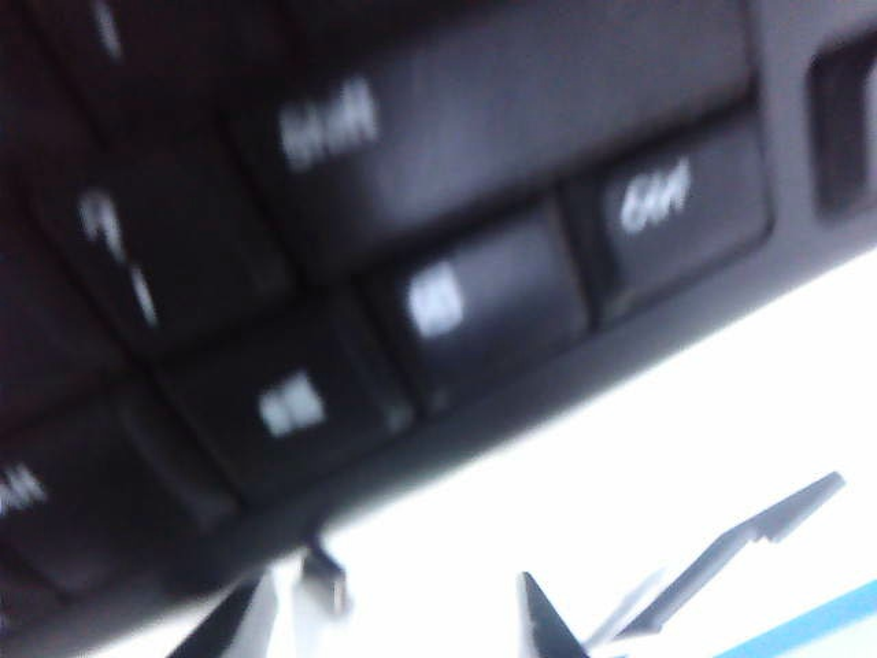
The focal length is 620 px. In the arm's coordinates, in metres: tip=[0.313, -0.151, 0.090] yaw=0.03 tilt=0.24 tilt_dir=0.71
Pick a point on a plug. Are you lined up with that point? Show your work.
Plug: pixel (322, 577)
Going straight down, the gripper lands at: (386, 551)
Error right in the image: about -0.010 m
Error up in the image: about -0.001 m
Image right, in the arm's axes = (cos(yaw), sin(yaw)) = (cos(0.03), sin(0.03)) = (1.000, 0.030)
Image up, in the arm's axes = (-sin(yaw), cos(yaw)) = (-0.030, 1.000)
Move = error right * image right + error up * image up = -0.010 * (1.000, 0.030) + (-0.001) * (-0.030, 1.000) = (-0.010, -0.001) m
Goal = tip + move = (0.313, -0.151) + (-0.010, -0.001) = (0.303, -0.152) m
Length of the move = sqrt((-0.010)^2 + (-0.001)^2) = 0.010 m
Lined up (within 0.02 m)? 0.010 < 0.02, so yes
